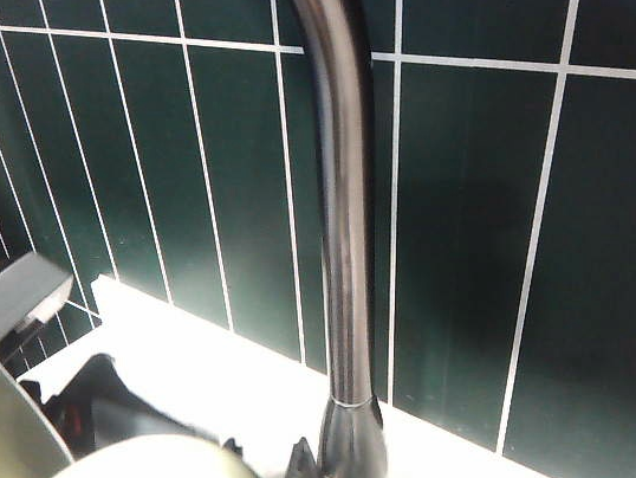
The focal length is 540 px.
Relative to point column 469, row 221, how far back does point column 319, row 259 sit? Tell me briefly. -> Roughly 83 mm farther from the camera.
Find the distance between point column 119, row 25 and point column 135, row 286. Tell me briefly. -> Best guess: 261 mm.
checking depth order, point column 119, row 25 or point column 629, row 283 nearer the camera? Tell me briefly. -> Point column 629, row 283 is nearer the lens.
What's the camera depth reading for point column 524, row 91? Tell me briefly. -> About 243 mm.
